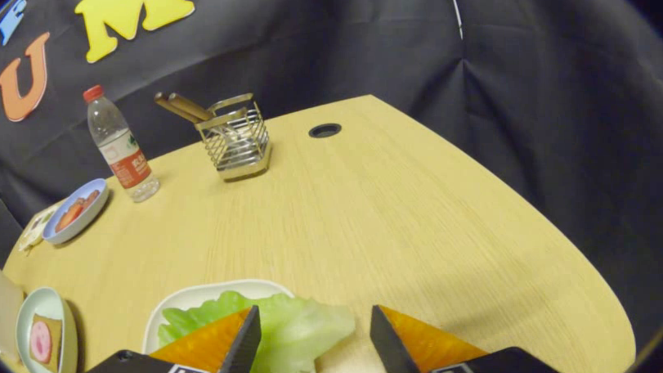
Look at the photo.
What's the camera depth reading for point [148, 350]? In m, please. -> Looks like 0.131 m.
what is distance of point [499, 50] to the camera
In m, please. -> 0.468 m or so.
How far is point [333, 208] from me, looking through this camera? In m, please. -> It's 0.274 m away.
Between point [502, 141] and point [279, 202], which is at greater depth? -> That would be point [502, 141].
